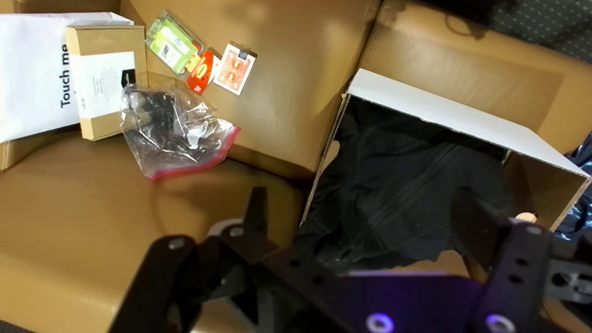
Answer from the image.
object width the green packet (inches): 4.6
